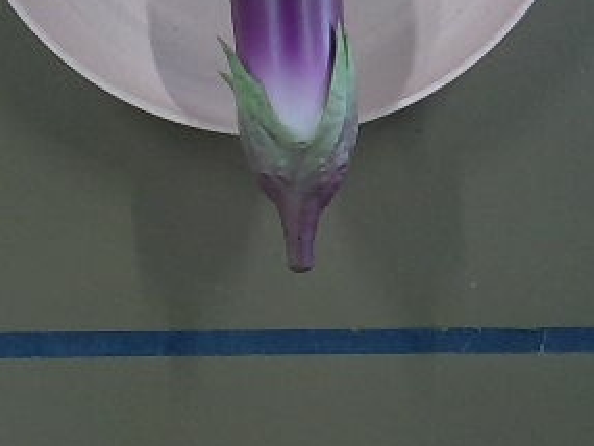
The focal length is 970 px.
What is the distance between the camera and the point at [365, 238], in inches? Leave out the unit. 14.8
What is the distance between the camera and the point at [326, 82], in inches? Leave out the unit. 12.2
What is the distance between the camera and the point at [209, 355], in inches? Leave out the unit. 14.7
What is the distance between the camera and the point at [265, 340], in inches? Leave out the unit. 14.7
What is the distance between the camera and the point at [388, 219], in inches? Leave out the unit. 14.8
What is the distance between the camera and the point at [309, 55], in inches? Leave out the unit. 12.2
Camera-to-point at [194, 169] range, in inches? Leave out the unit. 14.6
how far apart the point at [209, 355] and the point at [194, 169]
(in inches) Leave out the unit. 2.8
